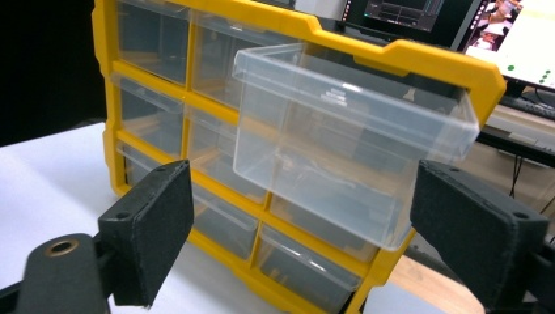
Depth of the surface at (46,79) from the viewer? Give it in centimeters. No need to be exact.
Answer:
It's roughly 117 centimeters from the lens.
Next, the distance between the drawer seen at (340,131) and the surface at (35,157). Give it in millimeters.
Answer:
roughly 566 millimeters
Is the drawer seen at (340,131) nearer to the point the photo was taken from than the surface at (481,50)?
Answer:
yes
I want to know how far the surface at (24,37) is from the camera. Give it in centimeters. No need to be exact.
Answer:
It's about 106 centimeters away.
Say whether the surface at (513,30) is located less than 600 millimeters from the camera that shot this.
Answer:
no
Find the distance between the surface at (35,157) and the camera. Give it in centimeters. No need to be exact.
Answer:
49 centimeters.
